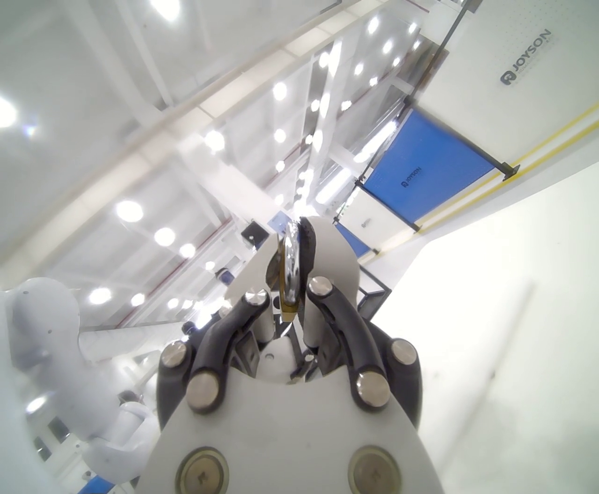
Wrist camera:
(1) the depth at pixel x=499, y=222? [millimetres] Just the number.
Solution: 420
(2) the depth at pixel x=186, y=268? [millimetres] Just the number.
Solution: 5781
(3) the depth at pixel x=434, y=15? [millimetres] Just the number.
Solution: 4706
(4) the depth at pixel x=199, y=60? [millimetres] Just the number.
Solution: 3138
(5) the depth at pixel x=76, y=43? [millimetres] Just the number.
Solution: 2115
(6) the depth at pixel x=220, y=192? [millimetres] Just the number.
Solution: 3791
